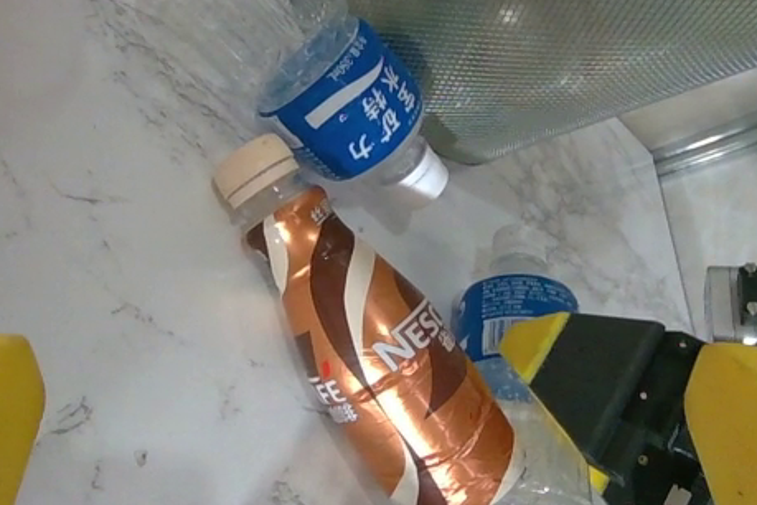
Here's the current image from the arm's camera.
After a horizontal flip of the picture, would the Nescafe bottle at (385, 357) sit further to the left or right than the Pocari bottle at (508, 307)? right
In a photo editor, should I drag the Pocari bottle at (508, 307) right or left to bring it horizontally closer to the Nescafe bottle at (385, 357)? left
